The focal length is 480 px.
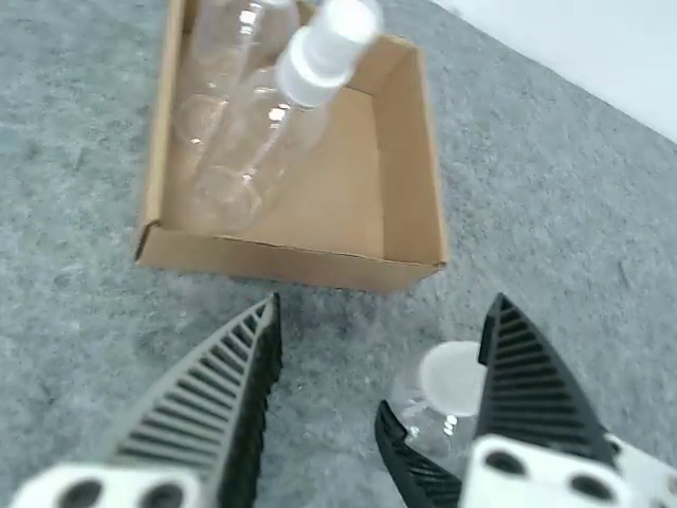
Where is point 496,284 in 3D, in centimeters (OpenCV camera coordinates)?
(11.2, 1.7, 33.6)

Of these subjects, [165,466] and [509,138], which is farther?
[509,138]

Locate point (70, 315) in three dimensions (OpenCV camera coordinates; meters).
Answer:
(-0.121, 0.025, 0.218)

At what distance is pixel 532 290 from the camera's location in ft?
1.145

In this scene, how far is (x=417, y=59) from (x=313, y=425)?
239mm

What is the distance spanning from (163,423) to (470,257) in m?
0.278

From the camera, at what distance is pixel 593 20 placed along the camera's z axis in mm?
442

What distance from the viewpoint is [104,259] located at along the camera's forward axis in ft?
0.762

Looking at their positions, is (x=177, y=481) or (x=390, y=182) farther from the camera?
(x=390, y=182)

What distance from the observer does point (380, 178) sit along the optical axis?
323mm

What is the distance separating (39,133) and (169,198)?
70 mm

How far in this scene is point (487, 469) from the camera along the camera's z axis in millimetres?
75

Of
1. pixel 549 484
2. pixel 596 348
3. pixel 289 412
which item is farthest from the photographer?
pixel 596 348

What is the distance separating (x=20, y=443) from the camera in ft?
0.620

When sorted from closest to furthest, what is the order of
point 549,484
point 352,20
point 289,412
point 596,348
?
point 549,484
point 352,20
point 289,412
point 596,348

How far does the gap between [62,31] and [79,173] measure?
86 millimetres

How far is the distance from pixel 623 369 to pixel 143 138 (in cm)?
36.7

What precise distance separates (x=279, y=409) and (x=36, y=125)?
0.187m

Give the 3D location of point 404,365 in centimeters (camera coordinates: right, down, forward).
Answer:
(4.0, 6.2, 27.9)

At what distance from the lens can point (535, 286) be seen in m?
0.352

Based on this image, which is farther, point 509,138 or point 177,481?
point 509,138

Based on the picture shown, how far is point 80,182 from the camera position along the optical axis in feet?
0.788

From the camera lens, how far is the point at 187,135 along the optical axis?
265mm
